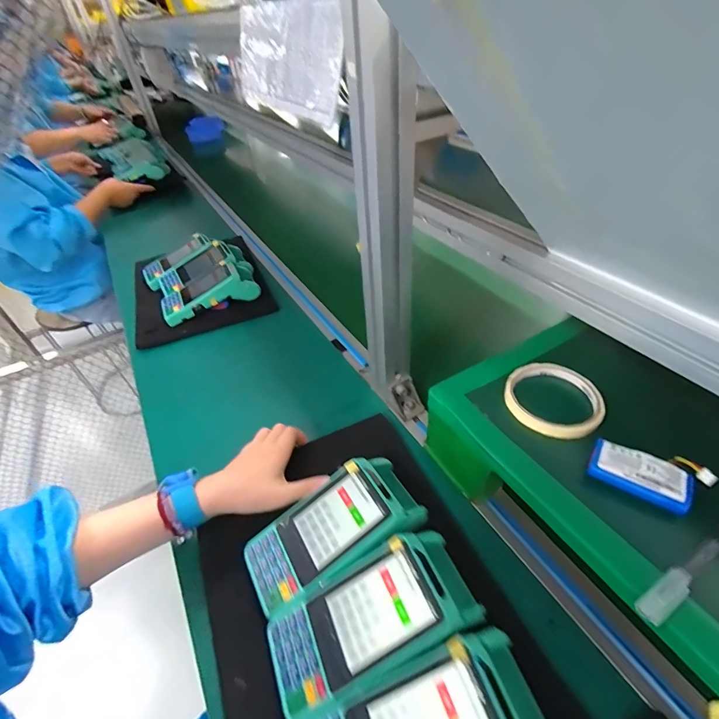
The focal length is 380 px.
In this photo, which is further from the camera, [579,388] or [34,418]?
[34,418]

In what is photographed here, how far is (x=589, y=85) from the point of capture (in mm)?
326

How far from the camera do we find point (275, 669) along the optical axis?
12.02 inches

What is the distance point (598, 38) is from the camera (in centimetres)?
30.5

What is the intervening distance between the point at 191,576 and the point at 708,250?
0.596 m

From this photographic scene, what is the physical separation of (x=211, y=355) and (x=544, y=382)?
1.718 ft

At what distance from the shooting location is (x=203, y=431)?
0.618 meters

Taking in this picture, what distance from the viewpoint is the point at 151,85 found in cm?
160.8

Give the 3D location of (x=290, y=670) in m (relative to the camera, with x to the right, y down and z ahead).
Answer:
(-0.054, 0.246, 0.300)

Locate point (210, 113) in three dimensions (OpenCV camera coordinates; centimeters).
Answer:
(-70.2, -116.0, 179.6)

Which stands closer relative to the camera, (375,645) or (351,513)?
(375,645)

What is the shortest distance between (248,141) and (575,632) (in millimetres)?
2109

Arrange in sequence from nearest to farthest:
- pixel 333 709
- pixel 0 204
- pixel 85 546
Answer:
pixel 333 709 < pixel 85 546 < pixel 0 204

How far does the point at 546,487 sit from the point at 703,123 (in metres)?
0.350

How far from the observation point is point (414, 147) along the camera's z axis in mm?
322

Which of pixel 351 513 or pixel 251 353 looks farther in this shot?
pixel 251 353

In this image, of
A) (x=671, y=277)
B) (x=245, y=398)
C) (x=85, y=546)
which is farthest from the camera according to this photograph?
(x=245, y=398)

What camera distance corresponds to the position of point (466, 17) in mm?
258

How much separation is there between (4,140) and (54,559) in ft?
2.352

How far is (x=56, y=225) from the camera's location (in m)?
0.933

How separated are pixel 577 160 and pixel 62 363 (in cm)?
95.5

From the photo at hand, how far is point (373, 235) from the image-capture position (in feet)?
1.203

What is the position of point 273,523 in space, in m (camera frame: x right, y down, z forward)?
(-0.085, 0.163, 0.378)
